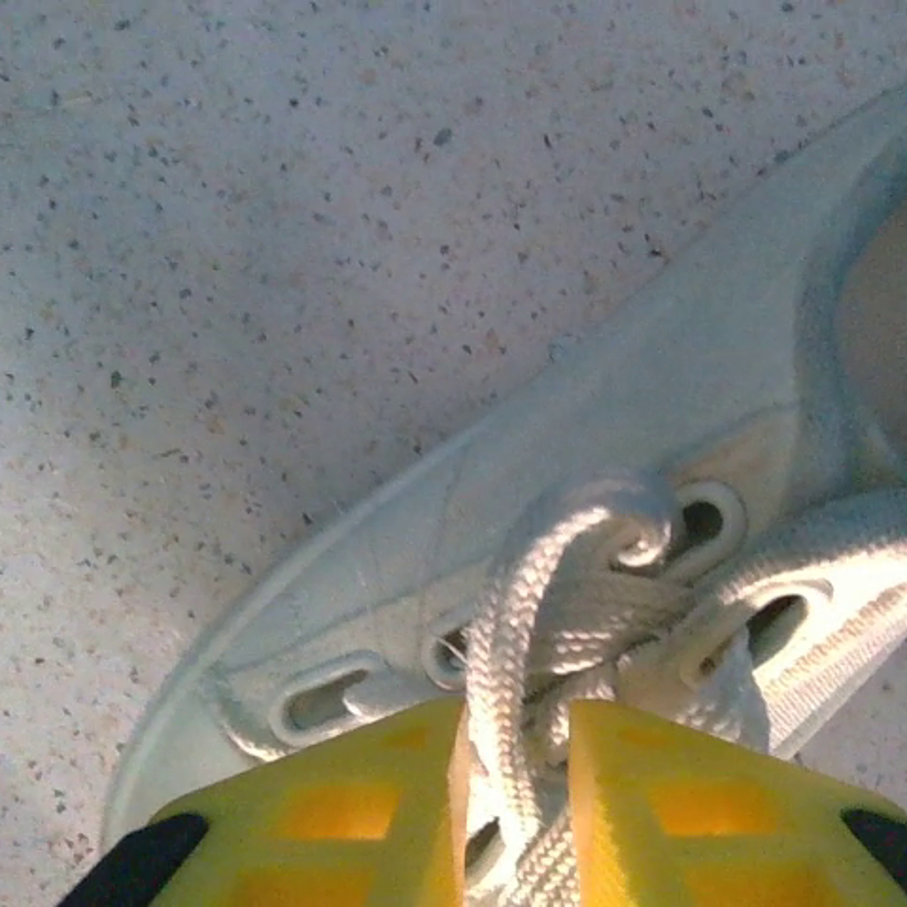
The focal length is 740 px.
> My fingers vs the shoe at column 851, row 395: how far apart, left to right?
1: 44 mm right
2: 44 mm left
1: 44 mm right
